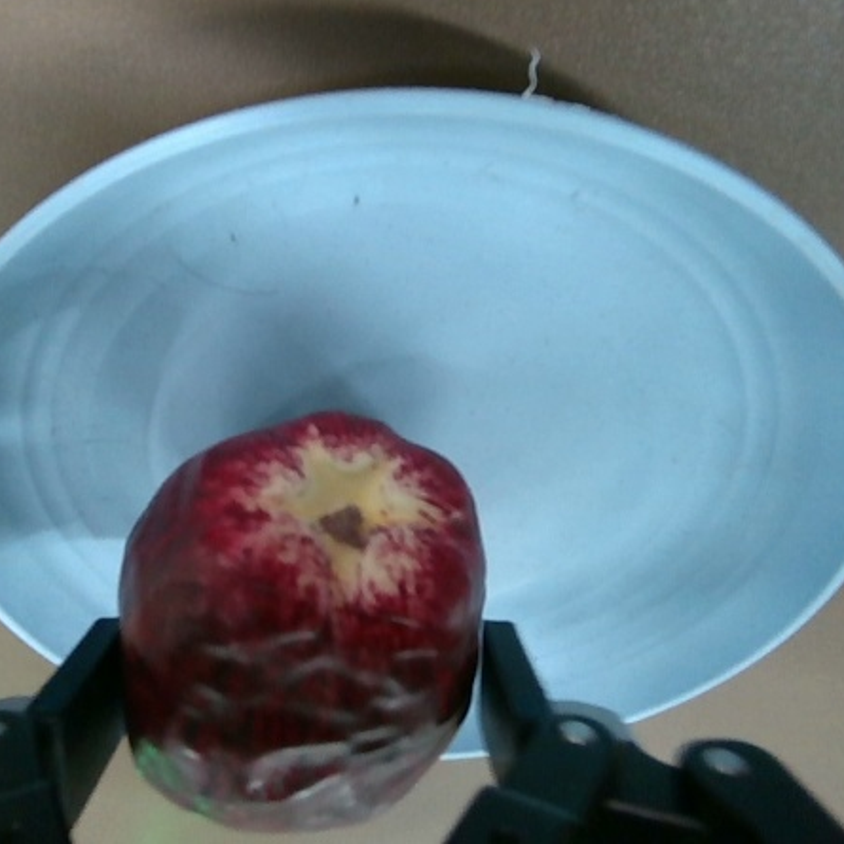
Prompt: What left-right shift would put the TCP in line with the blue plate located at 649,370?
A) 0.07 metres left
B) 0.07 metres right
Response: B) 0.07 metres right

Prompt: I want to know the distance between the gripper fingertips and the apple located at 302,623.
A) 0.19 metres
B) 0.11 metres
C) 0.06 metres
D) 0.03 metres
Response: C) 0.06 metres

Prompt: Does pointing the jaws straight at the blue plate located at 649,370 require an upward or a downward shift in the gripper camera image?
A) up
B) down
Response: A) up

